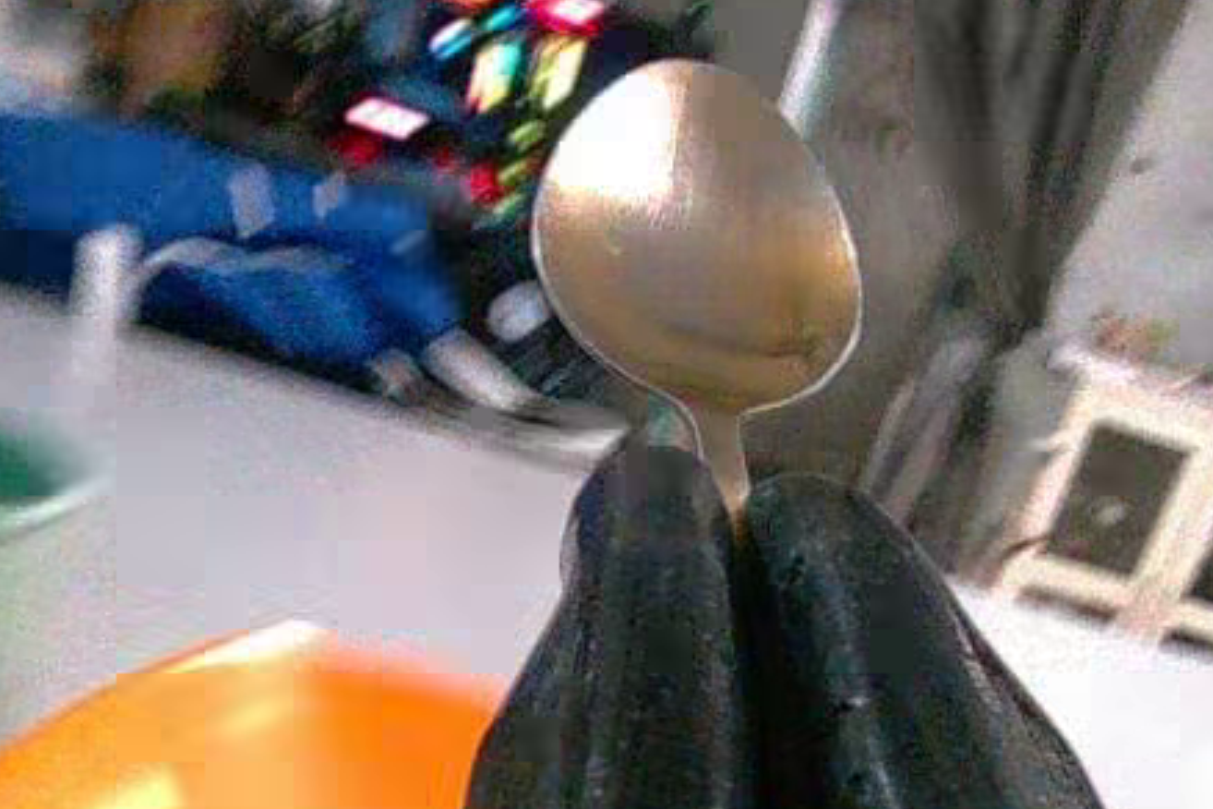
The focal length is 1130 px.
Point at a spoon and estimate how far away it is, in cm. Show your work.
Location: (702, 267)
Endpoints: (580, 118), (823, 383)
Size in pixels = √((823 − 580)² + (383 − 118)²) = 360 px
Actual size ≈ 4.3 cm
Distance from the camera = focal length × actual size ÷ size in pixels = 1130 × 4.3 ÷ 360 = 13.5 cm
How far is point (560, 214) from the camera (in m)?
0.132
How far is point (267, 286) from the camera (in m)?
0.772
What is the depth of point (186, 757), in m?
0.209
